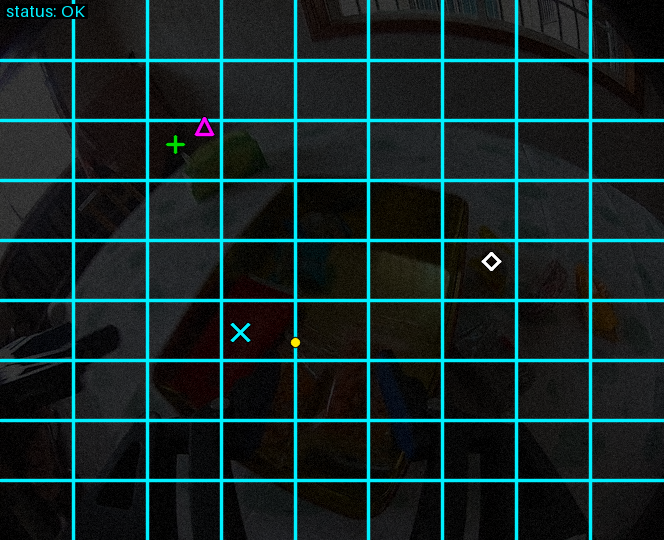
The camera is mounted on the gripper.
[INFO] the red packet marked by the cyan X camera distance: 17.4 cm.
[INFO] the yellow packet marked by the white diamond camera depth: 17.5 cm.
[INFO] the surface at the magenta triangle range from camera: 154.8 cm.
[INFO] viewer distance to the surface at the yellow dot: 17.5 cm.
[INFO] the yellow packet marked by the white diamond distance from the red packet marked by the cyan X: 20.2 cm.
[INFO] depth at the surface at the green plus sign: 187.0 cm.
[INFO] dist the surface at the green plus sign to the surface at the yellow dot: 264.2 cm.
